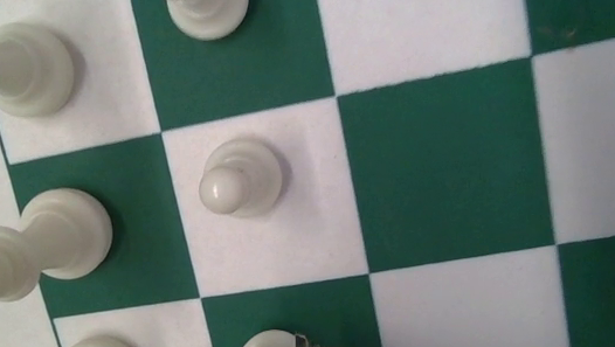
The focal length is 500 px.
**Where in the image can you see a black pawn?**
not visible

